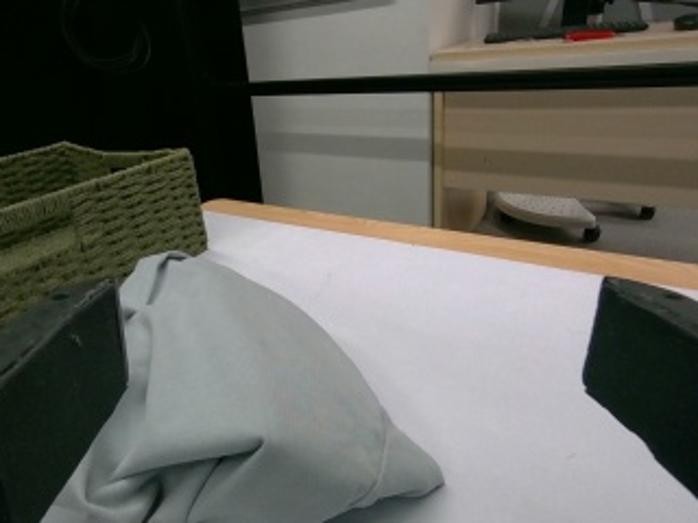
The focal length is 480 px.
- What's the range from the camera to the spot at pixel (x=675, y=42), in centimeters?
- approximately 111.1 centimeters
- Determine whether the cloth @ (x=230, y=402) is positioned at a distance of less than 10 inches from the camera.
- yes
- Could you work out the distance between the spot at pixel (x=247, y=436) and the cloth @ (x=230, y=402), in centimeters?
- approximately 2.0 centimeters
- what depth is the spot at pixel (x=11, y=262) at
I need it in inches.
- approximately 14.6 inches
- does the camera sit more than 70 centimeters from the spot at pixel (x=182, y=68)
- yes
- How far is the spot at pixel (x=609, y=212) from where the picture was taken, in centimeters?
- approximately 202.6 centimeters
